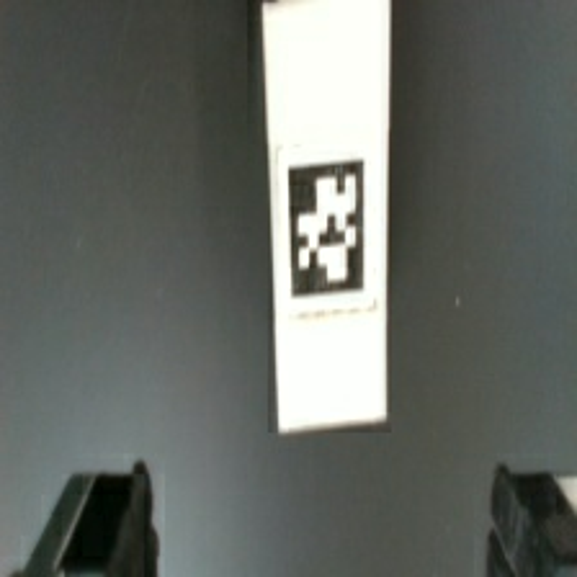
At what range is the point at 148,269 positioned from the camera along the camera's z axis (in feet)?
0.458

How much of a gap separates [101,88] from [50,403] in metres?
0.067

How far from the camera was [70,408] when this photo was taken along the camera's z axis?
148 millimetres

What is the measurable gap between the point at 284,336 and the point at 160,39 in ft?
0.218

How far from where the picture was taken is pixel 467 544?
0.515ft

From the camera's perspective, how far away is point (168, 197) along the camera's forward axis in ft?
0.445

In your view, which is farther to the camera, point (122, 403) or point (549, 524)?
point (122, 403)

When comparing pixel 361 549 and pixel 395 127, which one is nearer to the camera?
pixel 395 127

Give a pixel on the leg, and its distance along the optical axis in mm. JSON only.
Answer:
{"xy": [336, 220], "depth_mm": 107}

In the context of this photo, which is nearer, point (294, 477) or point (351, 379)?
point (351, 379)

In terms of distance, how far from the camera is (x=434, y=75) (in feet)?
0.426

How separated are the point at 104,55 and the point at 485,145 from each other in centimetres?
12.3

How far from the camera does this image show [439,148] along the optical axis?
0.438 feet

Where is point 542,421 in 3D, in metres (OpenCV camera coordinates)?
(0.091, 0.028, 0.149)

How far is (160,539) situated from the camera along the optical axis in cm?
15.6

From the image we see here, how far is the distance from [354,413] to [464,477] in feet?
0.207

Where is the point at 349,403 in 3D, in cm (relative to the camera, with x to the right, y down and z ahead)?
(1.6, 1.9, 11.5)

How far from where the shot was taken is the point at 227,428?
0.490ft
